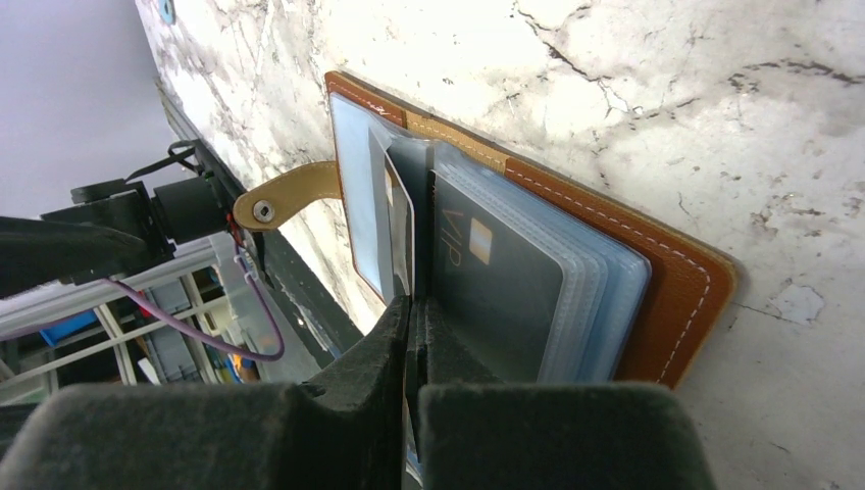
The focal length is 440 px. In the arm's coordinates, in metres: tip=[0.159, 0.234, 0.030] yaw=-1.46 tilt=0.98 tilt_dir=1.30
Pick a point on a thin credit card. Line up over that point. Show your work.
Thin credit card: pixel (497, 276)
Spot straight below the gripper: (460, 281)
Error right in the image ≈ 0.033 m
Error up in the image ≈ 0.028 m
Image right, in the arm's axes = (cos(yaw), sin(yaw)) = (cos(-1.46), sin(-1.46)) = (0.111, -0.994)
Image up, in the arm's axes = (-sin(yaw), cos(yaw)) = (0.994, 0.111)
Move = error right × image right + error up × image up = 0.033 × (0.111, -0.994) + 0.028 × (0.994, 0.111) = (0.031, -0.030) m
Target = tip + move = (0.159, 0.234) + (0.031, -0.030) = (0.190, 0.204) m
Distance to move = √(0.031² + (-0.030)²) = 0.043 m
Lined up before moving (within 0.02 m)? 0.043 ≥ 0.02, so no
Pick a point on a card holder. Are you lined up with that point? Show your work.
Card holder: pixel (692, 281)
Spot straight below the gripper: (460, 281)
Error right in the image ≈ 0.072 m
Error up in the image ≈ 0.045 m
Image right, in the arm's axes = (cos(yaw), sin(yaw)) = (cos(-1.46), sin(-1.46)) = (0.111, -0.994)
Image up, in the arm's axes = (-sin(yaw), cos(yaw)) = (0.994, 0.111)
Move = error right × image right + error up × image up = 0.072 × (0.111, -0.994) + 0.045 × (0.994, 0.111) = (0.053, -0.067) m
Target = tip + move = (0.159, 0.234) + (0.053, -0.067) = (0.212, 0.167) m
Distance to move = √(0.053² + (-0.067)²) = 0.085 m
Lined up (within 0.02 m)? 0.085 ≥ 0.02, so no
